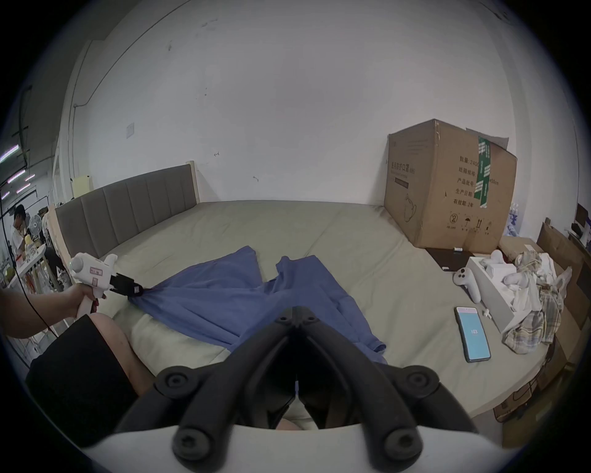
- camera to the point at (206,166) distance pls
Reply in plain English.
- The point at (206,166) appears at a camera distance of 126.9 centimetres.
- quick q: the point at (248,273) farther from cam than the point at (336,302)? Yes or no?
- yes
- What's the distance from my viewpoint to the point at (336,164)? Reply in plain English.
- The distance from the camera to the point at (336,164) is 109.1 centimetres.
